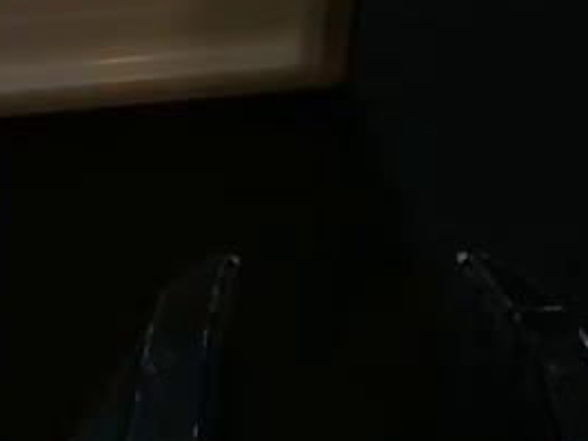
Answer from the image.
Which is the closer of the two, the point at (540, 362) or the point at (194, 80)?
=> point at (540, 362)
Checking: how far is the point at (138, 419) from my camera right now (cm)? Digits only.
=> 7.8
How far does the camera sit from the point at (542, 393) (cm)? Digits only.
=> 8.1
